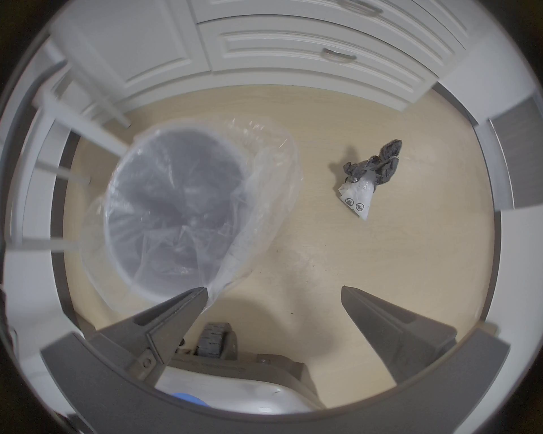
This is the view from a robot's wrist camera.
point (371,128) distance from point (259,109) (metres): 0.408
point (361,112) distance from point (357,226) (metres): 0.438
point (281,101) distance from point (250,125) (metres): 0.148
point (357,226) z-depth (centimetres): 39.2
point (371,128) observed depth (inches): 16.7
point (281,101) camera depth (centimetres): 42.1
